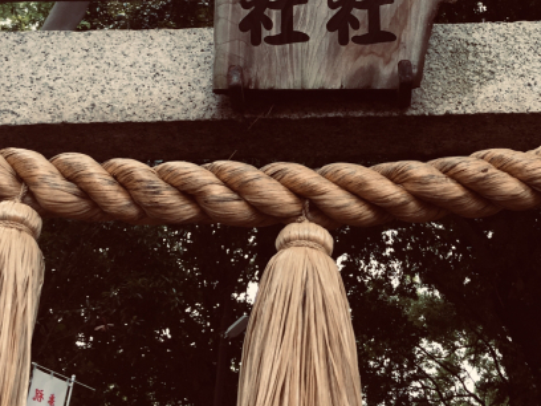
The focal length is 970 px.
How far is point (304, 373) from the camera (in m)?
1.580
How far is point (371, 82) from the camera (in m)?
2.010
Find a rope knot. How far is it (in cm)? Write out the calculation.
Location: (305, 238)
Endpoints: (279, 235), (333, 240)
Size in the image = sqrt((333 - 279)^2 + (240 - 235)^2) = 54 px
Physical size: about 9.5 cm
Depth = focal length * physical size / size in the image = 970 * 9.5 / 54 = 170.6 cm
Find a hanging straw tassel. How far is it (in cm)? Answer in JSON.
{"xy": [300, 373], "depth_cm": 157.2}
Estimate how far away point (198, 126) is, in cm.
211.3
